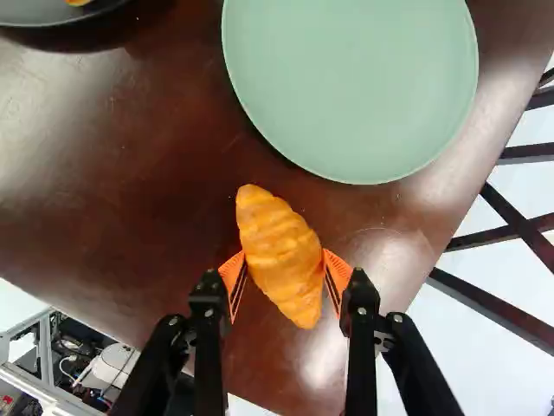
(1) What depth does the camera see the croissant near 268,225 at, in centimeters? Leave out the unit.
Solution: 16.8
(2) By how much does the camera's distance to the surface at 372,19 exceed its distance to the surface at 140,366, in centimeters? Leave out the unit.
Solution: 10.3
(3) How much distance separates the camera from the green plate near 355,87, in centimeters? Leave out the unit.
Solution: 20.2
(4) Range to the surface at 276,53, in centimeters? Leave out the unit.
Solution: 18.8
